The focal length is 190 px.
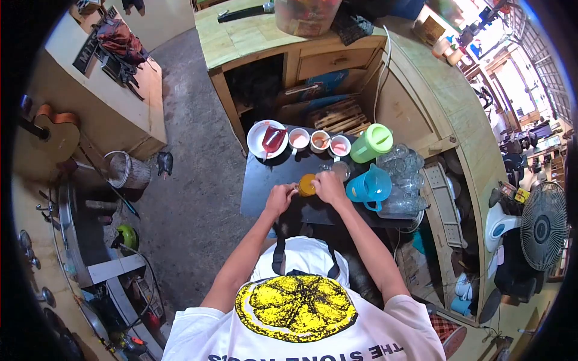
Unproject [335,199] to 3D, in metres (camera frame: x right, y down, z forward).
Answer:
(0.104, 0.048, 0.494)

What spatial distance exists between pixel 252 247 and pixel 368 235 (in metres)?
0.29

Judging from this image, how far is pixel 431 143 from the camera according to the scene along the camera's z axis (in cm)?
67.9

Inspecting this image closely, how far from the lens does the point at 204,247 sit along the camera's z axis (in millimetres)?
1285

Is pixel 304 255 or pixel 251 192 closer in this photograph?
pixel 304 255

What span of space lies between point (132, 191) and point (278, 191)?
1.71 m

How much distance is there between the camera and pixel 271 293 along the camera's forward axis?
28.4 cm

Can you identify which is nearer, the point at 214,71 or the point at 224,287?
the point at 224,287

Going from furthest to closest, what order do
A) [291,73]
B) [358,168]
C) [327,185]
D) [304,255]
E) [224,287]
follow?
[358,168] > [291,73] > [327,185] > [304,255] > [224,287]

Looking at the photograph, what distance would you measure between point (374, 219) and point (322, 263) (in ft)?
1.38

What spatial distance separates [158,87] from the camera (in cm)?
138.7

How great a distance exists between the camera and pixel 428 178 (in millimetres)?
834

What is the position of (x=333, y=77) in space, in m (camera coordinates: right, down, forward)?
(0.183, -0.520, 0.806)

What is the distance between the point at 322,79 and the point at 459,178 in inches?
37.55

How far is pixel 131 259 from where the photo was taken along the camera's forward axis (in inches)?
39.64

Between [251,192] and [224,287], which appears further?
[251,192]

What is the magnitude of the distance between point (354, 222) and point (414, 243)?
4.153 ft

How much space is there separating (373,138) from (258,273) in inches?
21.54

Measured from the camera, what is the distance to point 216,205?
1.33 m

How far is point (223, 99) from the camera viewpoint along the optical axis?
64.6 centimetres

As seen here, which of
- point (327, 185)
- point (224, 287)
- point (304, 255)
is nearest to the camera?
point (224, 287)

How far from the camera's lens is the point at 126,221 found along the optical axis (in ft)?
3.86

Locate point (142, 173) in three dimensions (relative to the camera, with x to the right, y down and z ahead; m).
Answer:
(-1.335, -0.072, 1.188)
